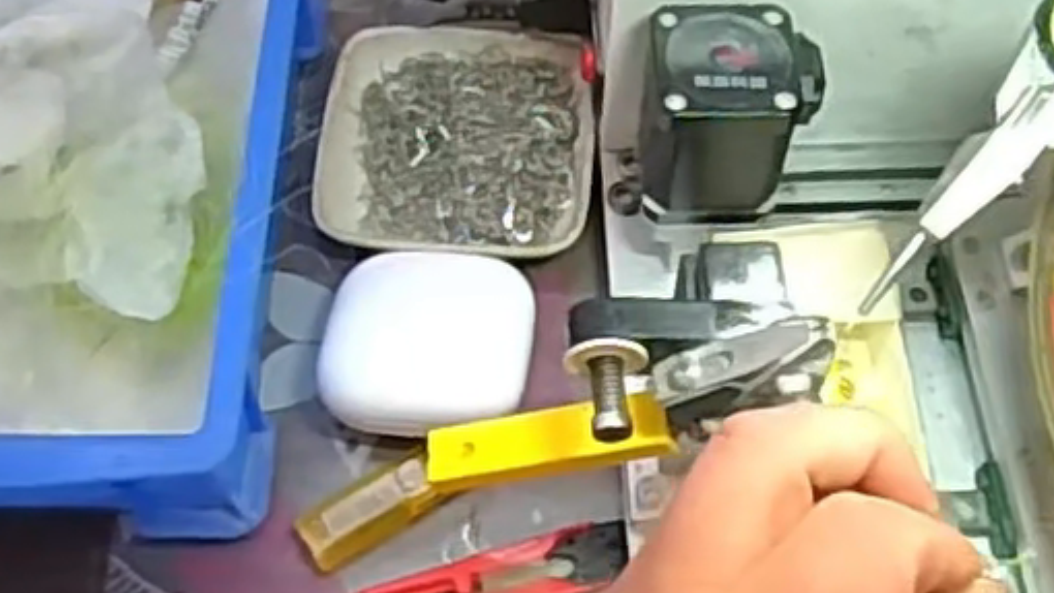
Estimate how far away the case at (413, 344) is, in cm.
42.8
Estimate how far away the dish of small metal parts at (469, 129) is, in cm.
47.5
